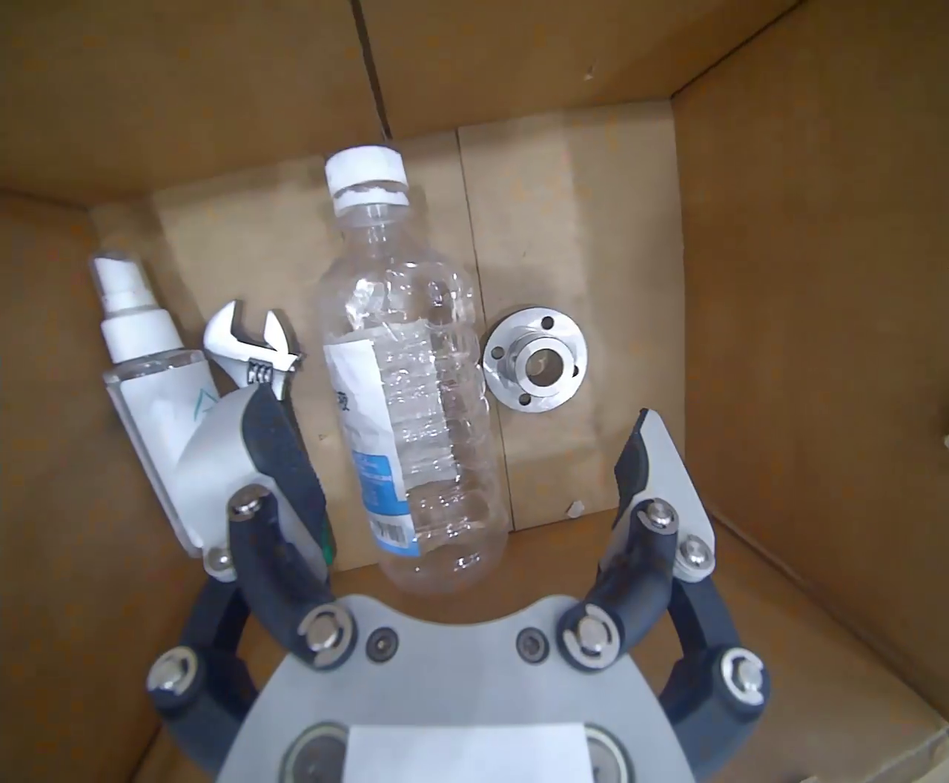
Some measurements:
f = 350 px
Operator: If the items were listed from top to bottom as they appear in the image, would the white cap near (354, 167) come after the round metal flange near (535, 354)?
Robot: no
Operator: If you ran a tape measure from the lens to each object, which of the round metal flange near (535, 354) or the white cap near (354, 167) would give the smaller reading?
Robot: the white cap
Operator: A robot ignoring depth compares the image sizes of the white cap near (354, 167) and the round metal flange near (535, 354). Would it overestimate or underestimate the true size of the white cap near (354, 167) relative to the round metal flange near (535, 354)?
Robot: overestimate
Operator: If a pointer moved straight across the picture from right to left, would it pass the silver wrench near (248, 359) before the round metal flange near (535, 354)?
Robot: no
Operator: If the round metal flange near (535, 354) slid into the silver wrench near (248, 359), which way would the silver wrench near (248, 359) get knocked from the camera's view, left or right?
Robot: left
